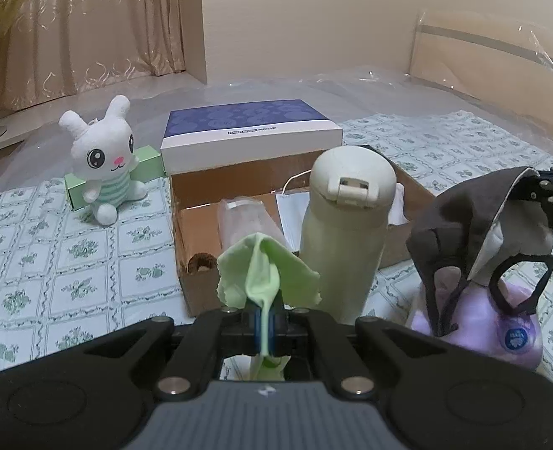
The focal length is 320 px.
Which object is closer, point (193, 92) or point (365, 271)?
point (365, 271)

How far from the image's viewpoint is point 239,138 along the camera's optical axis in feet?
1.85

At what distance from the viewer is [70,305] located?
0.31 metres

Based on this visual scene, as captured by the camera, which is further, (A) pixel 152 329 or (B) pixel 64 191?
(B) pixel 64 191

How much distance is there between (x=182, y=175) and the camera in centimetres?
43.9

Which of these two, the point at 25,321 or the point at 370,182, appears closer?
the point at 370,182

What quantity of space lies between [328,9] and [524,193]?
1.49 m

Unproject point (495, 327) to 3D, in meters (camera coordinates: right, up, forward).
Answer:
(0.185, -0.087, 0.206)

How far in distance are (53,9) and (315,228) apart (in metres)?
2.15

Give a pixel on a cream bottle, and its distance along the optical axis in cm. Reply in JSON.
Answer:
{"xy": [344, 226], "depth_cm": 20.5}

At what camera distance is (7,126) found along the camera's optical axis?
1.14 metres

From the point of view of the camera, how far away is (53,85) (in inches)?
57.68

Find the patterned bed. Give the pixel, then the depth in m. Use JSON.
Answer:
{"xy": [43, 255], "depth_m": 0.371}

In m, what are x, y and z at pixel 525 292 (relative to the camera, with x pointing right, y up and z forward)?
(0.250, -0.068, 0.234)

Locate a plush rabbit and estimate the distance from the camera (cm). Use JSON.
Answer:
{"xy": [104, 163], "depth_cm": 40.4}

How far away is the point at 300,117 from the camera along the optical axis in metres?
0.66

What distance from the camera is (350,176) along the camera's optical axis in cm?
19.4

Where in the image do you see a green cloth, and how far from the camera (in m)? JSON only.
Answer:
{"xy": [262, 272], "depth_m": 0.132}

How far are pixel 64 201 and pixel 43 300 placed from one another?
0.836 ft

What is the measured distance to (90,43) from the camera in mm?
1436

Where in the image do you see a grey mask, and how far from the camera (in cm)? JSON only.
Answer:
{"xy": [472, 222], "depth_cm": 17.9}

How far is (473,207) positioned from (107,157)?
17.68 inches
